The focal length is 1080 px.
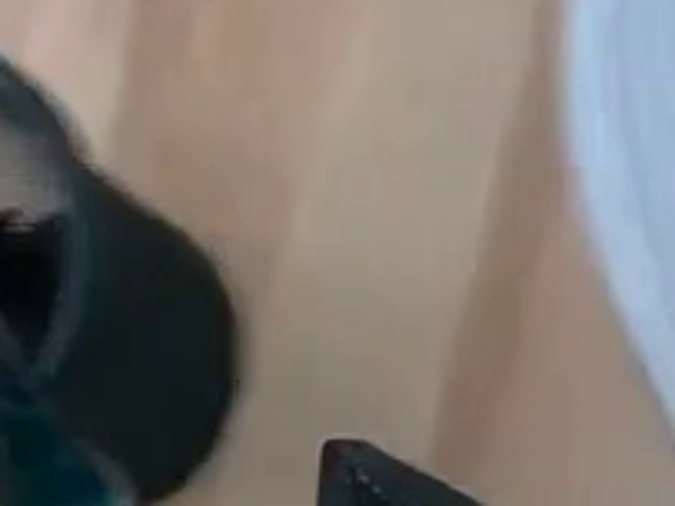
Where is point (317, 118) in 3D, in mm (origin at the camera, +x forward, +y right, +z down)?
(277, -6, -33)

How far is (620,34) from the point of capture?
264 mm

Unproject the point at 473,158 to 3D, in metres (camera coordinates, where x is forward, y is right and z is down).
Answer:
(0.266, 0.029, -0.022)

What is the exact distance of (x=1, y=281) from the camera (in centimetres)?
23.3

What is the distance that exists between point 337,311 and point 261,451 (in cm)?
3.8

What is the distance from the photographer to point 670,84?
25.9cm

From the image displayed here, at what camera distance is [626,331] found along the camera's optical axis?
249 mm

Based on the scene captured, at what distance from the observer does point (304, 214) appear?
27.1 centimetres

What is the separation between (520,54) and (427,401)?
83mm

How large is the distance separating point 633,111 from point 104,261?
130mm

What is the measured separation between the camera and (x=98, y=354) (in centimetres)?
18.4

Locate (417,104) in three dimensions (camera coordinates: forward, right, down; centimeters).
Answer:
(27.2, 1.7, -3.5)

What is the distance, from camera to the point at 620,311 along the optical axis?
0.251 m

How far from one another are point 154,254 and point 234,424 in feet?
0.184

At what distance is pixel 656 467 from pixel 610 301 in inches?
1.41

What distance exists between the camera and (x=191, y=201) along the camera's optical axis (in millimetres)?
278

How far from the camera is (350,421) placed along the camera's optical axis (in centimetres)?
25.6
